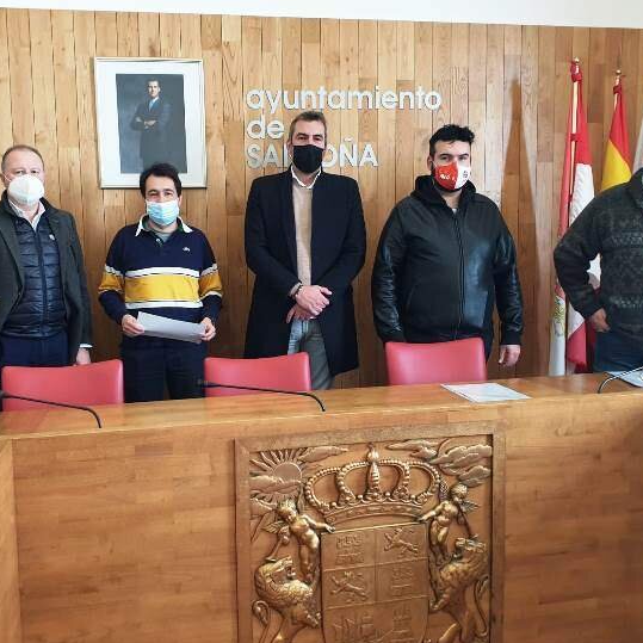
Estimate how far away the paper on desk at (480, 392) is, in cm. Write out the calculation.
Opposite edges: (442, 386), (528, 397)
Real size ≈ 24.8 cm
Apparent size = √((528 − 442)² + (397 − 386)²) = 87 px
Focal length ≈ 780 px
Depth = focal length × real size / apparent size = 780 × 24.8 / 87 = 222.3 cm
